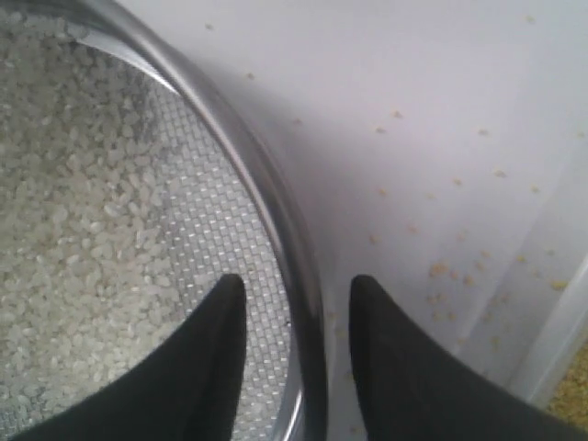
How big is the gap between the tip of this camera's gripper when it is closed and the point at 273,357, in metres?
0.03

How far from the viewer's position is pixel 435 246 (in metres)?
0.14

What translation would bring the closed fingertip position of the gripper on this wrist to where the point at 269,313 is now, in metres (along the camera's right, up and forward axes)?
(-0.007, -0.002, 0.019)

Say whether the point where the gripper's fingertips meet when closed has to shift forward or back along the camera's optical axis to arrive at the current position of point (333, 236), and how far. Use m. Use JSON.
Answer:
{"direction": "forward", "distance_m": 0.020}

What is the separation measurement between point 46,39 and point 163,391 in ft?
0.39

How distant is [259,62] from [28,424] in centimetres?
14.4

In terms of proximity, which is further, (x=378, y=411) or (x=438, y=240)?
(x=438, y=240)

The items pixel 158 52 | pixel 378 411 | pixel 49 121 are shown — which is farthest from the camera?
pixel 49 121

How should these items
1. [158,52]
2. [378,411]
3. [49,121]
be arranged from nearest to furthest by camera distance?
1. [378,411]
2. [158,52]
3. [49,121]

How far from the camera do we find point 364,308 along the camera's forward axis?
0.10m

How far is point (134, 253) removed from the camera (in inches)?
5.62

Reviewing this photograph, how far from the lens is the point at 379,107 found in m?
0.13

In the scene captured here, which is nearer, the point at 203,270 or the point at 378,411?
the point at 378,411

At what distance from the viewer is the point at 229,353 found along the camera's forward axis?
0.323ft

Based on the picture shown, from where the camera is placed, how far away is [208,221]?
13.9 centimetres

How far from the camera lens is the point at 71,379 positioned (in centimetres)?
15.1

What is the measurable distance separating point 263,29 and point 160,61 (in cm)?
3.4

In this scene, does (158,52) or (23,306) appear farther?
(23,306)

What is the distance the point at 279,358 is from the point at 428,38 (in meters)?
0.10

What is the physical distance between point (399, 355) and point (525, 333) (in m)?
0.07

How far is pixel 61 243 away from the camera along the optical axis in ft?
0.48

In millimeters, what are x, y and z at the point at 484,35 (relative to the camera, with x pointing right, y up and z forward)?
(54, 47, 128)

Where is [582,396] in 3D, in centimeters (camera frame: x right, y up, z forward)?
(8.3, -5.6, 13.1)

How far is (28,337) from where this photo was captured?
5.96 inches

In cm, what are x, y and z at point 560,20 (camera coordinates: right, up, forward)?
(7.3, 4.9, 12.4)

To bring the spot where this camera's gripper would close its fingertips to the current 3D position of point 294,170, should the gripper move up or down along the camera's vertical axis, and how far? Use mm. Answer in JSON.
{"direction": "up", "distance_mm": 42}

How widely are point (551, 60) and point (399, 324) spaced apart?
8.7 centimetres
